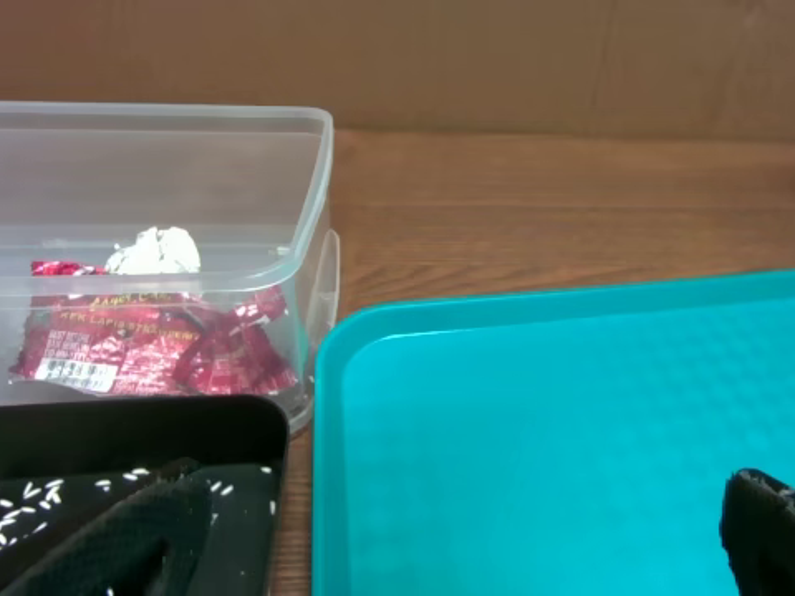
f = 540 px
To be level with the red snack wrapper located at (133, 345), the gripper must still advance 12.5 cm.
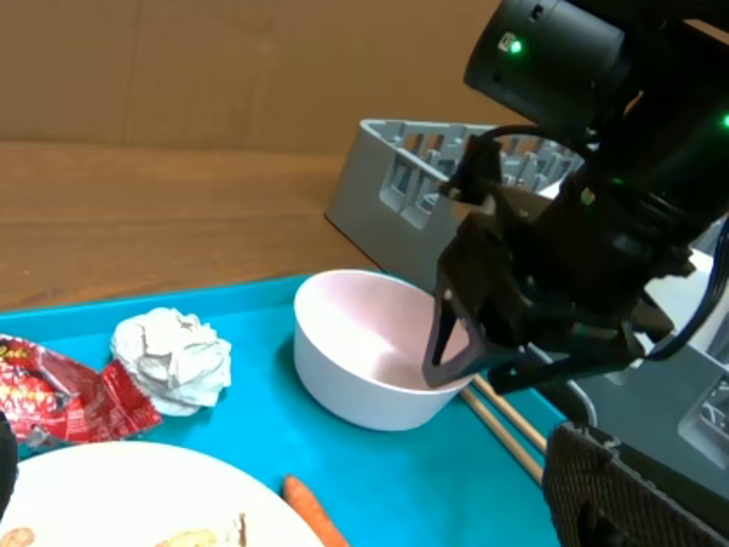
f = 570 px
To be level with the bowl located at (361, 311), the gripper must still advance 26.5 cm.
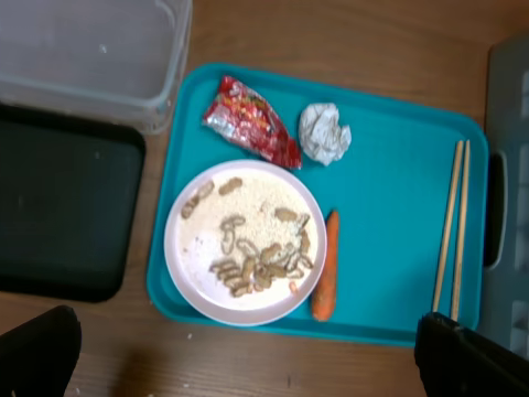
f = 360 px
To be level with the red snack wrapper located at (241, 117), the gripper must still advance 35.0 cm.
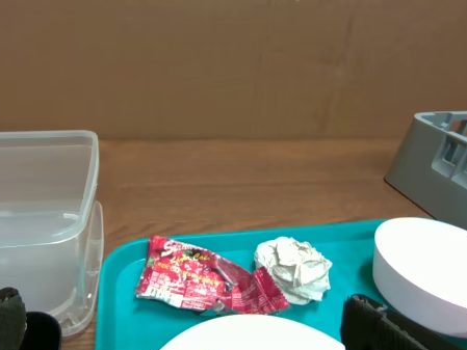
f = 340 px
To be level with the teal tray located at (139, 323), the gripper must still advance 13.3 cm.
